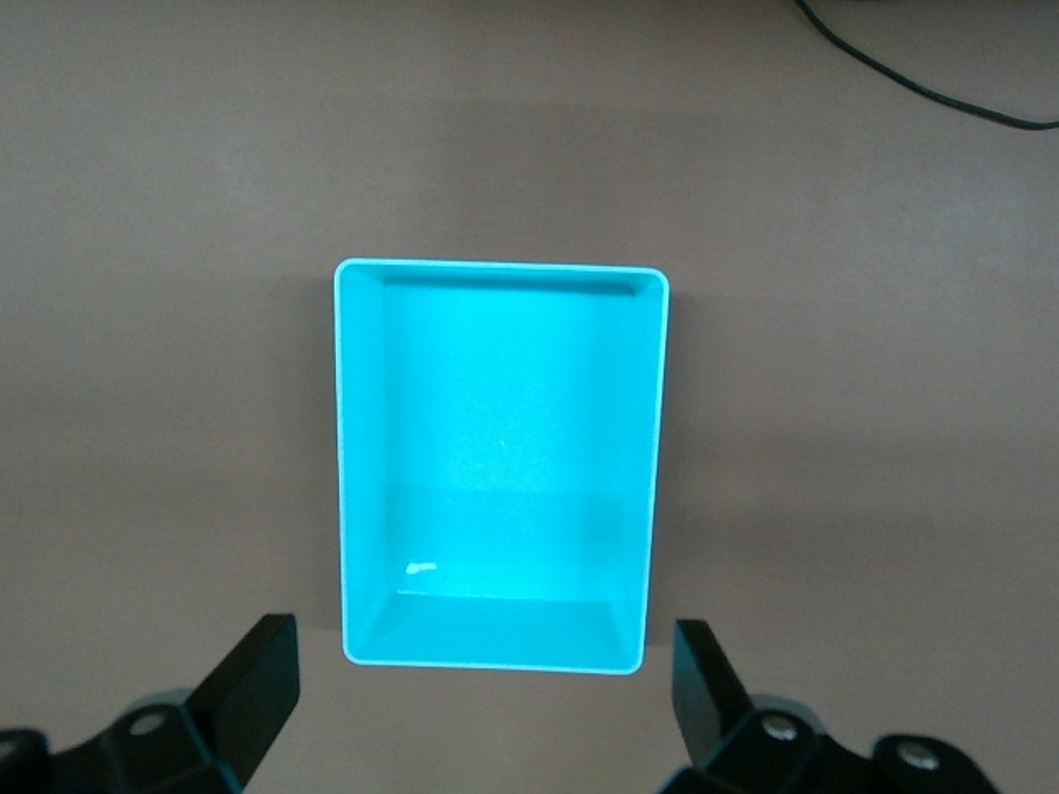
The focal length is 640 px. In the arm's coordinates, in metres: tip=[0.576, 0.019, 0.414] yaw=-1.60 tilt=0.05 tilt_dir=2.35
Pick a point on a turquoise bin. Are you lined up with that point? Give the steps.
Turquoise bin: at (502, 381)
Where the gripper would land: (531, 397)
Offset right in the image ≈ -0.026 m
Offset up in the image ≈ 0.014 m
Image right, in the arm's axes = (cos(yaw), sin(yaw)) = (cos(-1.60), sin(-1.60)) = (-0.029, -1.000)
Image up, in the arm's axes = (-sin(yaw), cos(yaw)) = (1.000, -0.029)
Move = offset right × image right + offset up × image up = -0.026 × (-0.029, -1.000) + 0.014 × (1.000, -0.029) = (0.015, 0.026) m
Target = tip + move = (0.576, 0.019) + (0.015, 0.026) = (0.591, 0.045) m
Length of the move = √(0.015² + 0.026²) = 0.030 m
Lined up (within 0.02 m)? 0.030 ≥ 0.02, so no
